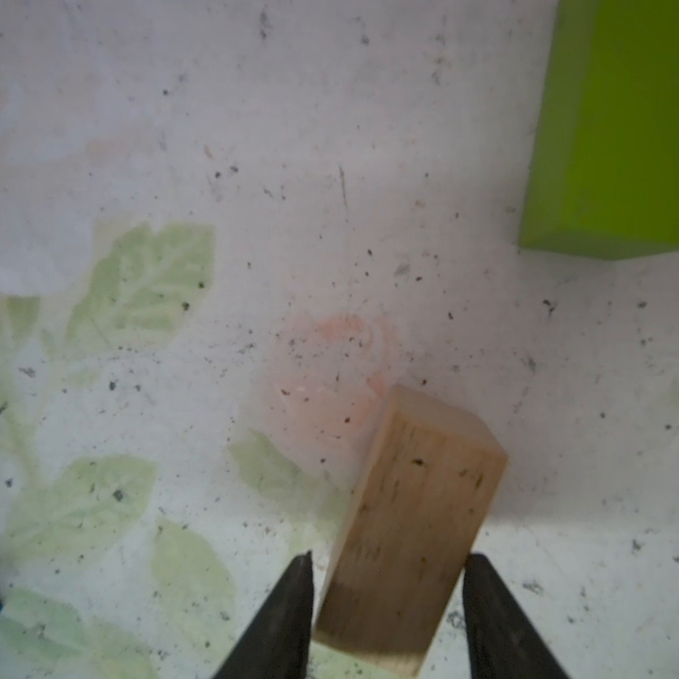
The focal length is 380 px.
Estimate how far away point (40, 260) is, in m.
0.112
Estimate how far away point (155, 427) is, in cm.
11.8
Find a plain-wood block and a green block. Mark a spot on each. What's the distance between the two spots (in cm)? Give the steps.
Plain-wood block: at (438, 460), depth ≈ 8.7 cm
Green block: at (642, 57), depth ≈ 7.7 cm
Difference across the image ≈ 8.8 cm
Depth difference = 8.7 − 7.7 = 1.0 cm
Total distance = √(difference across the image² + depth difference²) = √(8.8² + 1.0²) = 8.9 cm
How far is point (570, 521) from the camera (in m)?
0.121
